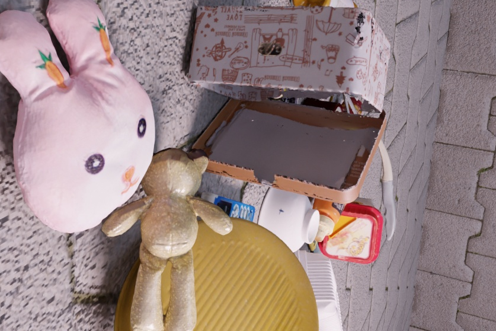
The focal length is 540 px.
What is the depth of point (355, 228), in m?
1.015
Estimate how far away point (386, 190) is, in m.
1.035
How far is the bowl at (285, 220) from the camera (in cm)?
79.6
